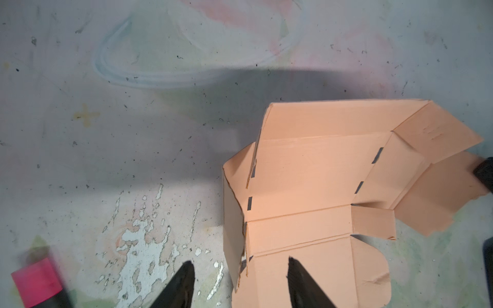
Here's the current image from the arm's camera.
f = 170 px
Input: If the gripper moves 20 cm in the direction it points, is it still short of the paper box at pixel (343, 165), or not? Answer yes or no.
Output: No.
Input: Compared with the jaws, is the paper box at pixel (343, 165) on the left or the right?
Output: Right.
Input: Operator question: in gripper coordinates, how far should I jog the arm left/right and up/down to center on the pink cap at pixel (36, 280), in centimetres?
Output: Left 18.8 cm, then down 7.2 cm.
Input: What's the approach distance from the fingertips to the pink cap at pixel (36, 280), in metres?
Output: Around 0.034 m.
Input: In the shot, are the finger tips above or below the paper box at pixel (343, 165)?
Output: Below.
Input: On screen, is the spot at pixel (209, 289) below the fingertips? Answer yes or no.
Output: Yes.
